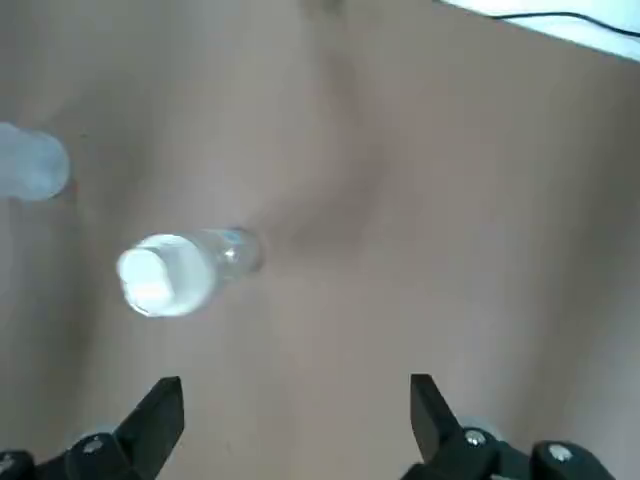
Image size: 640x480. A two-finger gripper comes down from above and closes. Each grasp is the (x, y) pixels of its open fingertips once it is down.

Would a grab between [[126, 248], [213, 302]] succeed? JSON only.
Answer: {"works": true}

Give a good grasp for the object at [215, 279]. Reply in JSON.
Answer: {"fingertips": [[158, 222], [195, 322]]}

